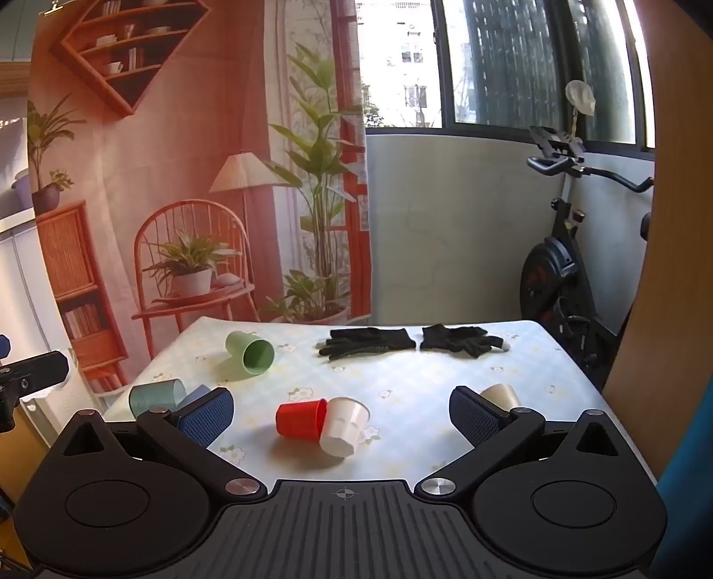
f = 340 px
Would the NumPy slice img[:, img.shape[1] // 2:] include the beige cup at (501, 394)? yes
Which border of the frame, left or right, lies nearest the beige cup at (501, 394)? right
